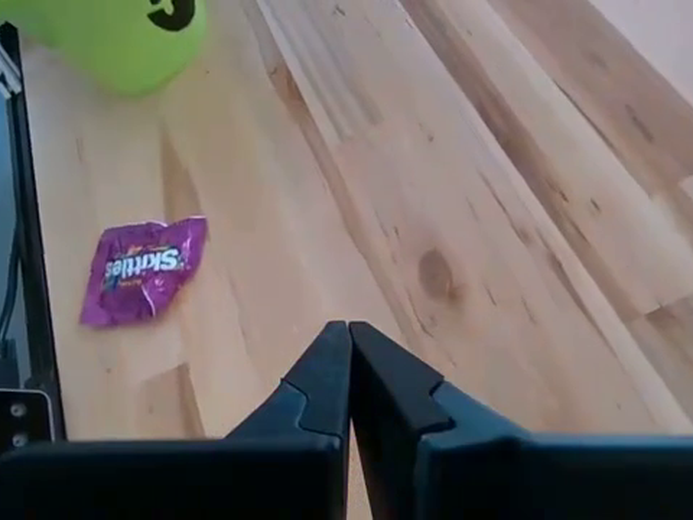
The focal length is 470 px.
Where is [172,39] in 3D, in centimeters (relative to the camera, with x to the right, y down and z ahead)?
(-13.0, -16.5, 33.8)

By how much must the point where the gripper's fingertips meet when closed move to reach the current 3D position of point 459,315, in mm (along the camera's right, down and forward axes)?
(56, 10, 136)

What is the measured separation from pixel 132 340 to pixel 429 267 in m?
0.191

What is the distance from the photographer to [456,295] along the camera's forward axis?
24.9 cm

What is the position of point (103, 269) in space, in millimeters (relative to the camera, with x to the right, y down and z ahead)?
(-167, 6, 307)

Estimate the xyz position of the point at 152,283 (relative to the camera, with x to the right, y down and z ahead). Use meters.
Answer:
(-0.123, 0.015, 0.287)

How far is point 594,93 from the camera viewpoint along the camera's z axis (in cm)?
26.6

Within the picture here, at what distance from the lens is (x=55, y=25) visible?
0.293 metres

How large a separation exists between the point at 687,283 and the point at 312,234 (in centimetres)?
18.8

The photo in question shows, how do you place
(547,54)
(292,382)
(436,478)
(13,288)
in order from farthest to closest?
1. (13,288)
2. (547,54)
3. (292,382)
4. (436,478)

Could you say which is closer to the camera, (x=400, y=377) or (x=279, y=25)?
(x=400, y=377)

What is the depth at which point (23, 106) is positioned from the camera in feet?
1.315

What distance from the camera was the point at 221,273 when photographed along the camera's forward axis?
11.41 inches

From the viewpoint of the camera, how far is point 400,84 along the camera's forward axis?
301 mm

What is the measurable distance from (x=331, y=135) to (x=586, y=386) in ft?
0.657

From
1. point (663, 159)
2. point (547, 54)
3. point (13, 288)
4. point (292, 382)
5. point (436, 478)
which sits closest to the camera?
point (436, 478)

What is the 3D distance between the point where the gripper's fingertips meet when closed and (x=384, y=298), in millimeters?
150

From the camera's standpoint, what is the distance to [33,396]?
0.268 metres

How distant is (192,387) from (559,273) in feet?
0.689

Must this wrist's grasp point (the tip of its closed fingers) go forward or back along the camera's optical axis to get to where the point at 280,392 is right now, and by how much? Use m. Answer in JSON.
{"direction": "back", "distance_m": 0.039}

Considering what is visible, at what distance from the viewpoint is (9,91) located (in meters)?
0.410

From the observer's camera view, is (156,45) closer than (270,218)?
No

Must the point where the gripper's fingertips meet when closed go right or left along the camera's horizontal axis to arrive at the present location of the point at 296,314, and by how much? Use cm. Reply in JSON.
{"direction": "left", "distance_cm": 3.1}

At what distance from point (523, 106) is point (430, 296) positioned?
0.123 meters

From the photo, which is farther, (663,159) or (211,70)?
(211,70)

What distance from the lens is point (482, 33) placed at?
297 millimetres

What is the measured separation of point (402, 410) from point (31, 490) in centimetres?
4.5
